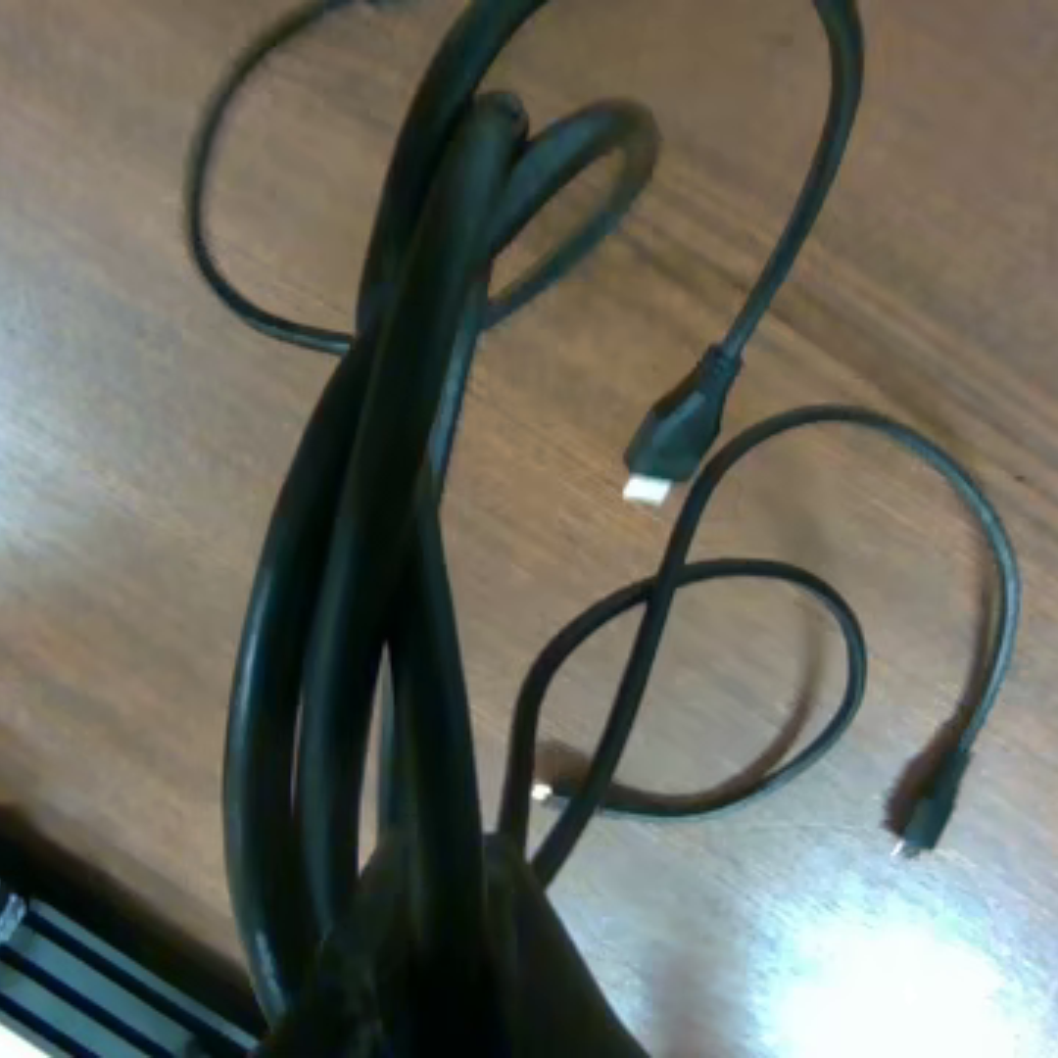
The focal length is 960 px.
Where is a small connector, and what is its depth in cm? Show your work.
Location: (938, 794)
Edges: (909, 855), (961, 750)
Size in pixels = sqrt((961 - 909)^2 + (855 - 750)^2) = 117 px
Real size ≈ 4.4 cm
Depth = focal length * real size / size in pixels = 960 * 4.4 / 117 = 36.1 cm
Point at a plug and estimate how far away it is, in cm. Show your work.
Location: (677, 436)
Edges: (637, 500), (725, 354)
Size in pixels = sqrt((725 - 637)^2 + (500 - 354)^2) = 170 px
Real size ≈ 6.0 cm
Depth = focal length * real size / size in pixels = 960 * 6.0 / 170 = 33.9 cm
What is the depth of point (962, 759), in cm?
34.2
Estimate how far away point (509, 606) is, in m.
0.359
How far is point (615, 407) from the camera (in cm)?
34.5
